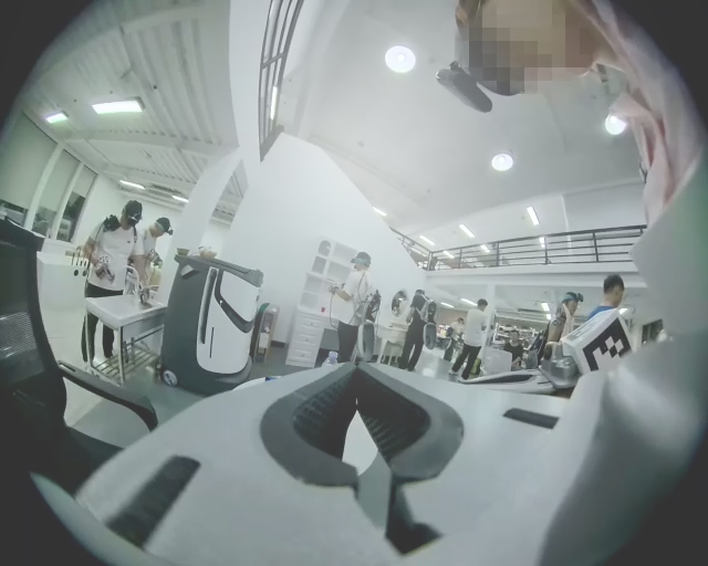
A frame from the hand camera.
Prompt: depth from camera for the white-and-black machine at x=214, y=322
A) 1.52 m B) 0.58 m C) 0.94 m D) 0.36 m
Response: C

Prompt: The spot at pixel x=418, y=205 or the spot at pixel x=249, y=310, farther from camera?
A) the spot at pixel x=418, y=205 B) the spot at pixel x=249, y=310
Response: A

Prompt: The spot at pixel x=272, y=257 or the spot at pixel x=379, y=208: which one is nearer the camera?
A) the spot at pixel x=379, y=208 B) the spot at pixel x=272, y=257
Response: B

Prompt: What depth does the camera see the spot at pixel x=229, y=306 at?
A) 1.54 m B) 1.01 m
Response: B

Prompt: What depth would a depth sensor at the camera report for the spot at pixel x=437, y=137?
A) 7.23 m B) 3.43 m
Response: B

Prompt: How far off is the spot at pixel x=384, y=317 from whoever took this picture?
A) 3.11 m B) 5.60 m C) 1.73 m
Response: A

